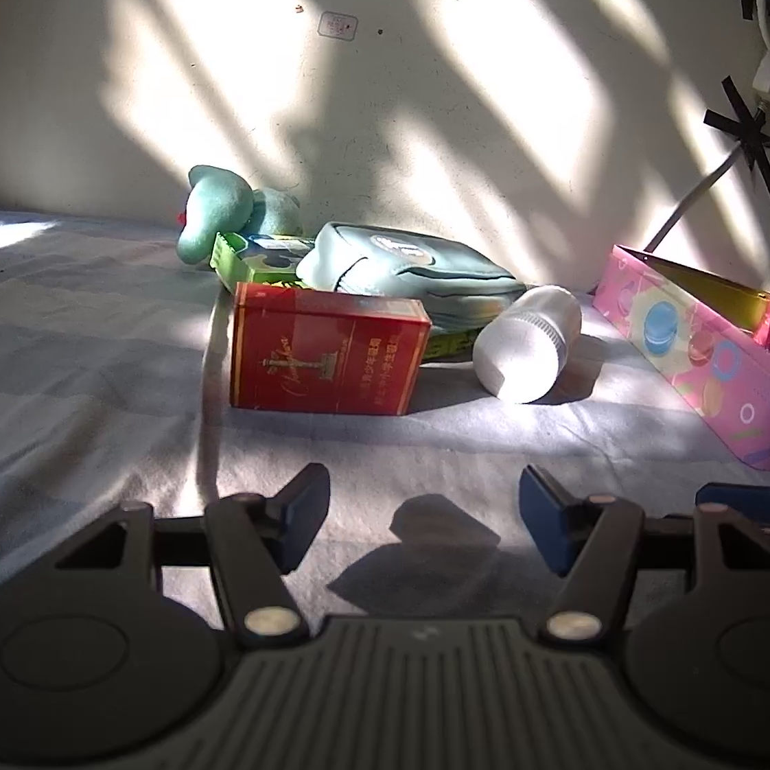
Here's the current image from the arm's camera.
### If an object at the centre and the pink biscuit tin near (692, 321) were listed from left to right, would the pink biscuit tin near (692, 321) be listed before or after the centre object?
After.

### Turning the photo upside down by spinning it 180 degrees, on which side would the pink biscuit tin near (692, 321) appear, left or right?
Left.

